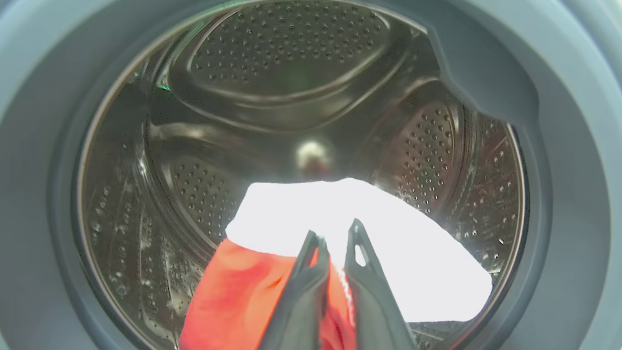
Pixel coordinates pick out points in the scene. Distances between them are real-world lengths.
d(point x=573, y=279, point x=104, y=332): 29 centimetres.
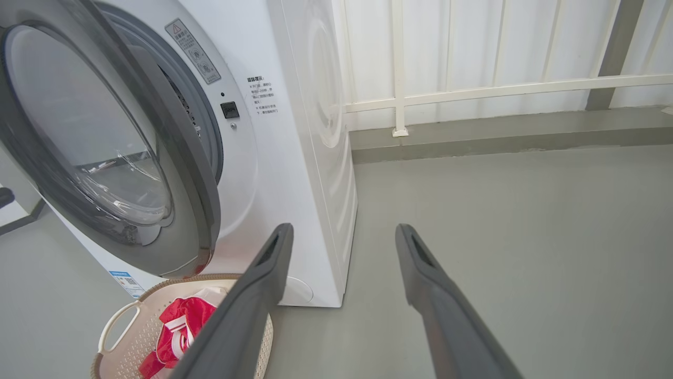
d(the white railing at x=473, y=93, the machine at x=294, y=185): 107 centimetres.
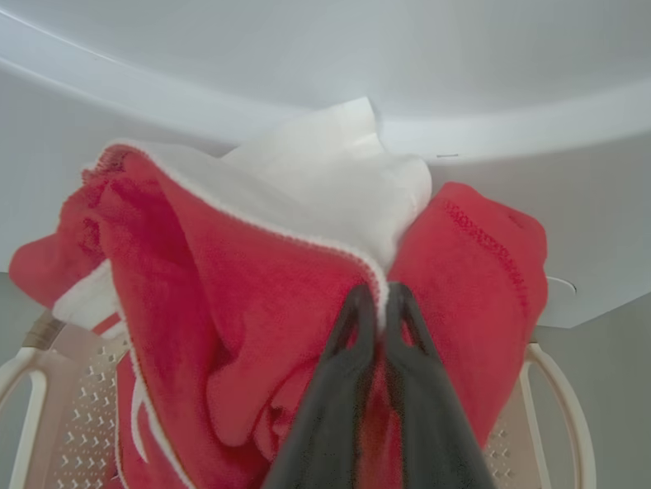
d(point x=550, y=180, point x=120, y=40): 20 centimetres.
